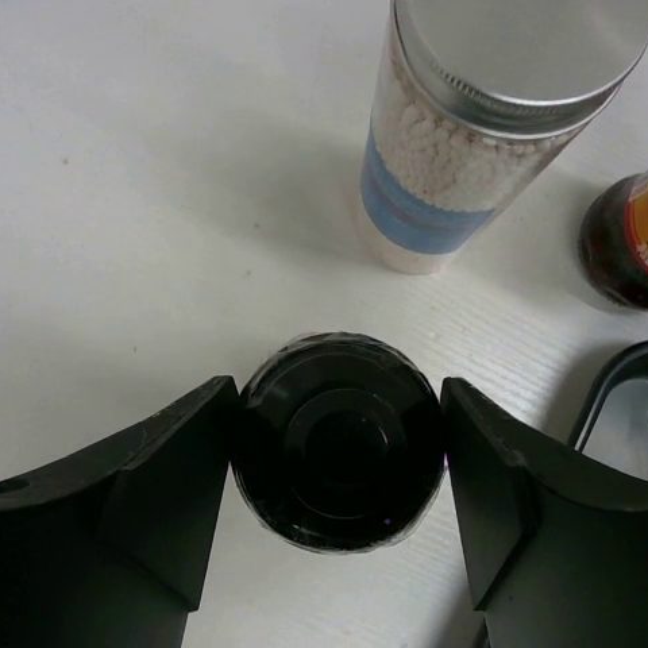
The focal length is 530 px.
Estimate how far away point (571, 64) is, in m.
0.112
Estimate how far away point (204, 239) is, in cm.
25.3
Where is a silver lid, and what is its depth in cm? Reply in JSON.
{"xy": [524, 68], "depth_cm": 11.2}
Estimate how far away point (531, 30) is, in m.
0.113
